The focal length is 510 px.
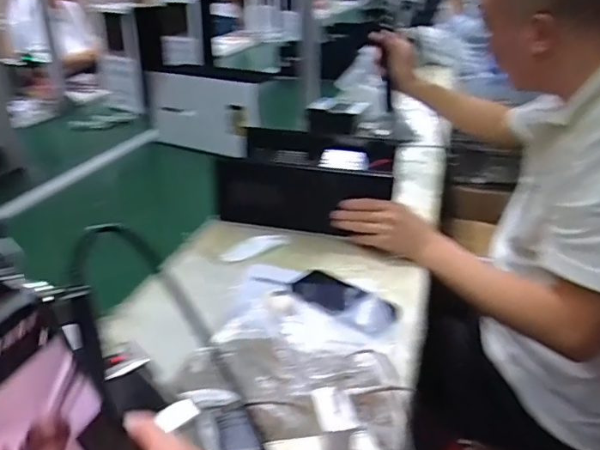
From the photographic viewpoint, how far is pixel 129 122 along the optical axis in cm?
164.6

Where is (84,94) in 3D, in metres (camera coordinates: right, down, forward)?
(-0.731, -0.441, 1.707)

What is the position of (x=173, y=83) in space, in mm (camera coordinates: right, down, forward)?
(-330, -369, 1327)

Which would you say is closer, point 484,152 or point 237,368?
point 237,368

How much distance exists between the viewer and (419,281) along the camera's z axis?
0.819 m

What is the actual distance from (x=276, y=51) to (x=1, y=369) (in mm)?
2168

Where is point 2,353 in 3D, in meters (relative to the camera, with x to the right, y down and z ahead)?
(-0.100, 0.043, 0.167)

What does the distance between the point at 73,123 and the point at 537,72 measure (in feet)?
4.264

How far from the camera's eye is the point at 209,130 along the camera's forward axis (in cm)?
132.8

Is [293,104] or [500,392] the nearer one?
[500,392]

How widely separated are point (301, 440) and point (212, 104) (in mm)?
974

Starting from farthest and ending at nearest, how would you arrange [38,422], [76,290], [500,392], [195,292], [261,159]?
[261,159]
[500,392]
[195,292]
[76,290]
[38,422]

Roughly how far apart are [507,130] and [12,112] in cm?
144.3

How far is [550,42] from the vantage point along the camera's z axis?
78.0cm

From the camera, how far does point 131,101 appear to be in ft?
5.309

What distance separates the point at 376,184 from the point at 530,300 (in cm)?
35.6

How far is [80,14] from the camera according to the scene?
228.1cm

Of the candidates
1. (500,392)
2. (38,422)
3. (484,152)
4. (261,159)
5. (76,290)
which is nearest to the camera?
(38,422)

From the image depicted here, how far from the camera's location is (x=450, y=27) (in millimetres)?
2305

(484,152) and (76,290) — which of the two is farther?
(484,152)

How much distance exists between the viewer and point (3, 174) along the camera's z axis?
1217 millimetres

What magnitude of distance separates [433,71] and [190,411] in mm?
2179

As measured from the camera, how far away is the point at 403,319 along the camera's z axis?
2.454 ft
